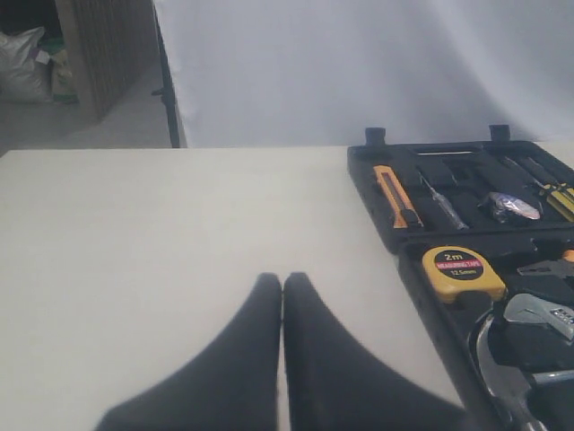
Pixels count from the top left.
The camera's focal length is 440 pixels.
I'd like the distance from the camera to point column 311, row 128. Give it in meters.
about 0.708 m
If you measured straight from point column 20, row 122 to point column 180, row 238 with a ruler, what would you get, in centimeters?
about 225.9 cm
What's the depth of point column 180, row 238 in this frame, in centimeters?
about 47.1 cm
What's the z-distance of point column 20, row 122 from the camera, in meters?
about 2.301 m
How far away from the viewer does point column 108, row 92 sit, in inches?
about 96.9 in
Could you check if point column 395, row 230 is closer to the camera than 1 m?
yep
